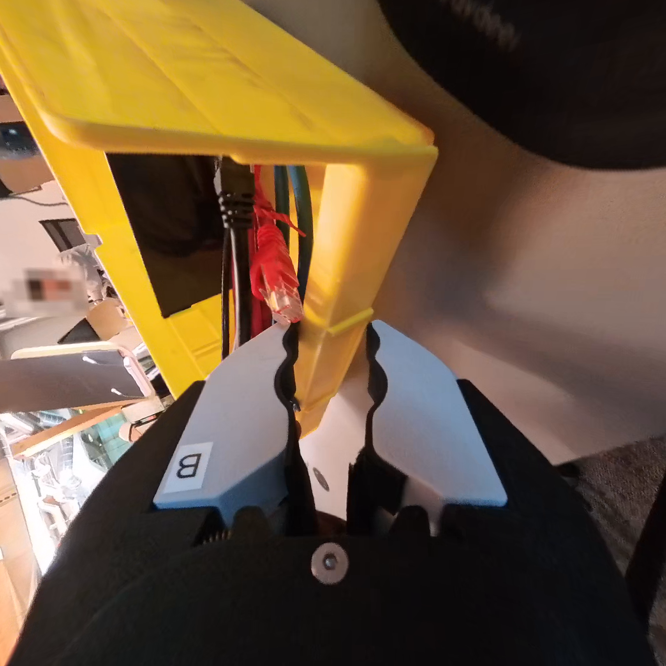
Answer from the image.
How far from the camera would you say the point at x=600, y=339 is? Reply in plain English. The point at x=600, y=339 lies at roughly 93 mm from the camera.
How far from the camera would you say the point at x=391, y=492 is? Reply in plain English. The point at x=391, y=492 lies at roughly 69 mm from the camera.
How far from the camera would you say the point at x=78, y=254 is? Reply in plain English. The point at x=78, y=254 lies at roughly 2623 mm from the camera.
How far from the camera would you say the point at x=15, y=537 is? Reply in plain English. The point at x=15, y=537 lies at roughly 3223 mm from the camera.
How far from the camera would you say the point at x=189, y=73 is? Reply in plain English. The point at x=189, y=73 lies at roughly 75 mm from the camera.
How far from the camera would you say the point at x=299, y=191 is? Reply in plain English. The point at x=299, y=191 lies at roughly 136 mm from the camera.
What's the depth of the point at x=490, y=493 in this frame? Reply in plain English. The distance between the lens and the point at x=490, y=493 is 62 mm.
